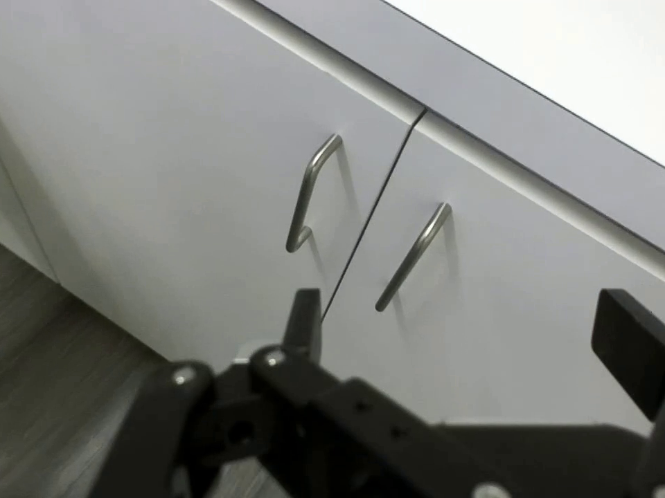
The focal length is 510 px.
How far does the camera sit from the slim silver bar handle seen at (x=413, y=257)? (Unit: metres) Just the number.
0.320

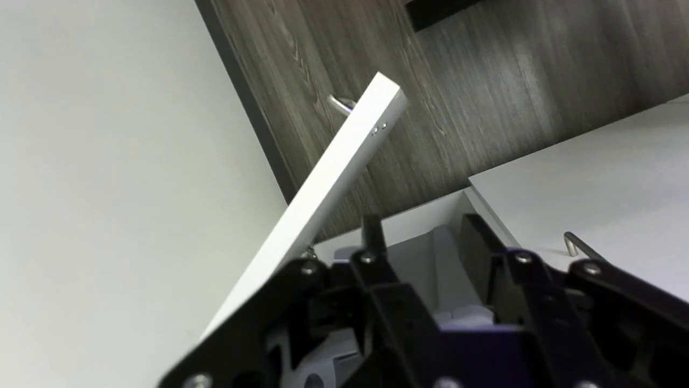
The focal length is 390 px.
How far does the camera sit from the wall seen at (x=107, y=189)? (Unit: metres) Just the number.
0.532

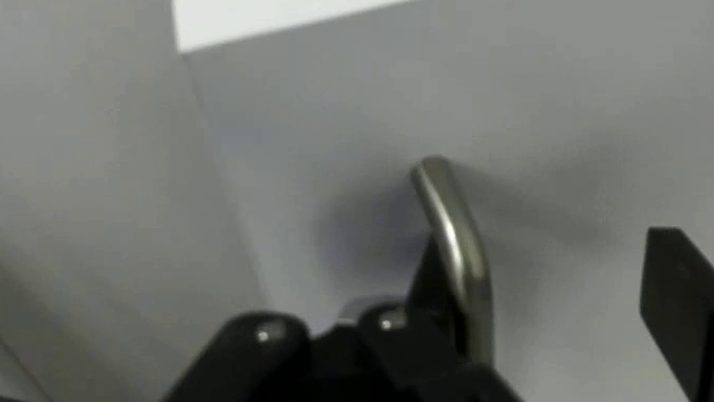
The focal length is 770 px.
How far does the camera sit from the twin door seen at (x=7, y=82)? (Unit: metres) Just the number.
0.534

